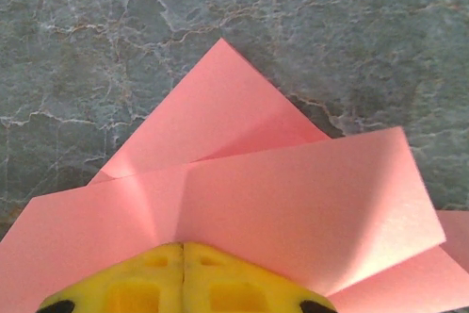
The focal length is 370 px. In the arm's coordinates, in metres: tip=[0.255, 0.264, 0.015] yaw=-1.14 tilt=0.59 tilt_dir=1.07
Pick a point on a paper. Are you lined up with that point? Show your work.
Paper: at (237, 205)
Spot straight below the gripper: (189, 259)
Gap right in the picture ≈ 0.015 m
Gap up in the picture ≈ 0.017 m
Picture right, in the arm's axes = (cos(yaw), sin(yaw)) = (cos(-1.14), sin(-1.14)) = (0.418, -0.909)
Picture up, in the arm's axes = (-sin(yaw), cos(yaw)) = (0.909, 0.418)
Move = gap right × picture right + gap up × picture up = 0.015 × (0.418, -0.909) + 0.017 × (0.909, 0.418) = (0.022, -0.007) m
Goal = tip + move = (0.255, 0.264) + (0.022, -0.007) = (0.277, 0.257) m
Distance to move = √(0.022² + (-0.007)²) = 0.023 m
Lined up (within 0.02 m)? 0.023 ≥ 0.02, so no
